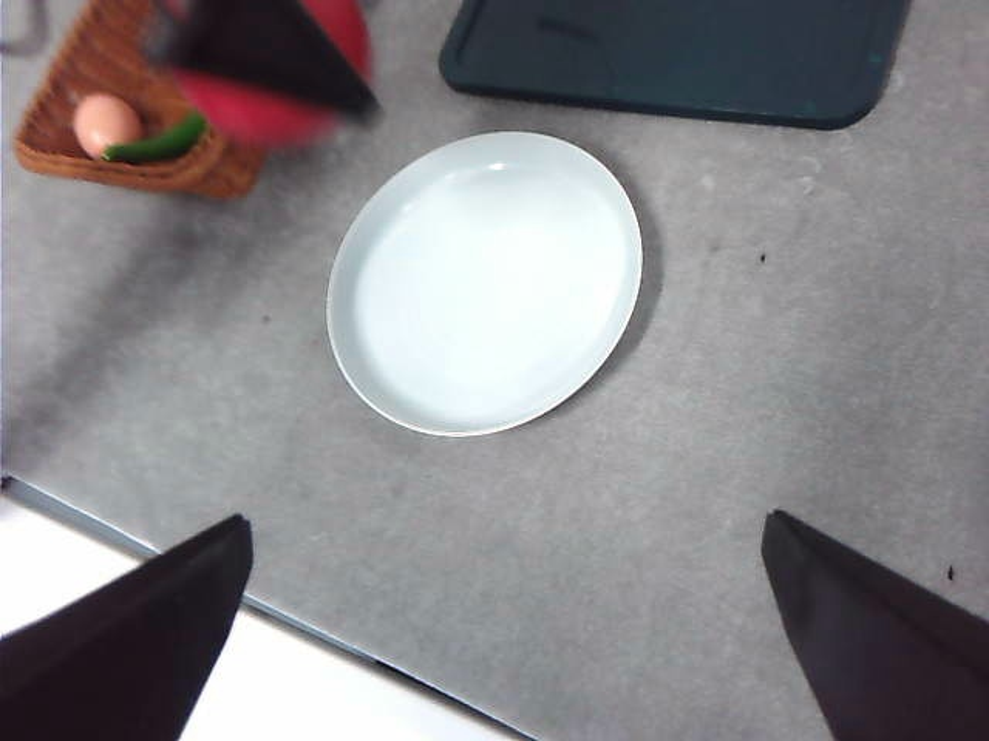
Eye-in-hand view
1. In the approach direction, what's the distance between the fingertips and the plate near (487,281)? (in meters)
0.288
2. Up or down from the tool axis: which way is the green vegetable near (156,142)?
up
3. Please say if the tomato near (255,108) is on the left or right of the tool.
left
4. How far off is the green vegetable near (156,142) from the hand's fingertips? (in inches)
17.6
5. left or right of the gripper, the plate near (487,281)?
left
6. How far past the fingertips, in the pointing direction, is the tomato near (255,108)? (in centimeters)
18.3
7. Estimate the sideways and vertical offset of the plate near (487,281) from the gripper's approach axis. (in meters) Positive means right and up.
-0.011, -0.026
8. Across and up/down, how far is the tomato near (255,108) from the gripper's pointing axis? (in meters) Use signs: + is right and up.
-0.097, 0.068
